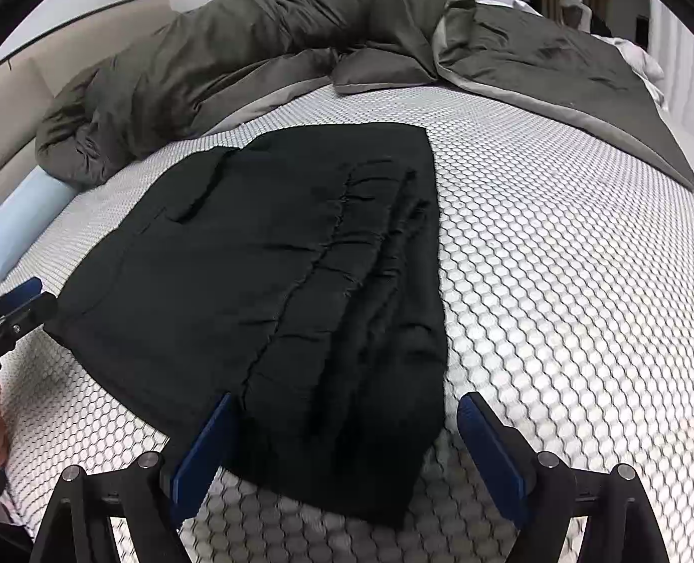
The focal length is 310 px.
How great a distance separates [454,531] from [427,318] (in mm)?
102

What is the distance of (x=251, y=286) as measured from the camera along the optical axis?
0.173 m

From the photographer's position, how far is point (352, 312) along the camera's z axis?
140 mm

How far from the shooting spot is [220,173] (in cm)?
25.3

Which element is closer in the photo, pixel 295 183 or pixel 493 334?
pixel 493 334

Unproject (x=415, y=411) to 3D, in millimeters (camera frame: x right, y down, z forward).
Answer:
(29, 54, 119)

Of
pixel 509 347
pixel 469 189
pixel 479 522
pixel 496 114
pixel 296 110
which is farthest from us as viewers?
pixel 296 110

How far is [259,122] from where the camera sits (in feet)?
1.514

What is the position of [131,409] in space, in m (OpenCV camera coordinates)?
(-0.132, 0.074, 0.141)

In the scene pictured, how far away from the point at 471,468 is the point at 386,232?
0.433ft

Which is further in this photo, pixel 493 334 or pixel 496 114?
pixel 496 114

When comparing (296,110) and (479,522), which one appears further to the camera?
(296,110)

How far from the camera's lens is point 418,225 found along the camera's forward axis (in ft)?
0.615

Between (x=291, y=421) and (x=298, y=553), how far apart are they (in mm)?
63

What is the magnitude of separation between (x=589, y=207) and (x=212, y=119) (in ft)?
1.940

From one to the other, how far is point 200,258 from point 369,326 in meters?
0.133

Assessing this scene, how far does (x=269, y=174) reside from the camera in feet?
0.802

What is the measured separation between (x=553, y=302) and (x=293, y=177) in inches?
8.15

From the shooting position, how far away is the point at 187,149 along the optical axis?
471 millimetres

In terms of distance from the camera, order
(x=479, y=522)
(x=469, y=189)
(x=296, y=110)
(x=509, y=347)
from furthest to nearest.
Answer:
1. (x=296, y=110)
2. (x=469, y=189)
3. (x=509, y=347)
4. (x=479, y=522)

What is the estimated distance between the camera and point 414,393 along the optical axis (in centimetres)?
12.3

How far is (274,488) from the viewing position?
0.110 m

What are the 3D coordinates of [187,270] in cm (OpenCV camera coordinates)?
(-11.0, -1.0, 19.2)
